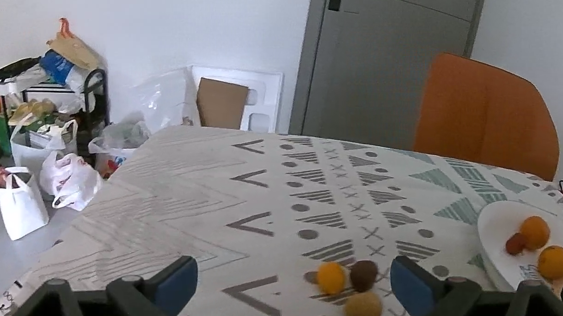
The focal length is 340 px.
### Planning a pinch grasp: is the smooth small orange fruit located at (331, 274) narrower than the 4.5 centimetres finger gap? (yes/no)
Yes

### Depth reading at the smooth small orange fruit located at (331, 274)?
Somewhere near 26.2 centimetres.

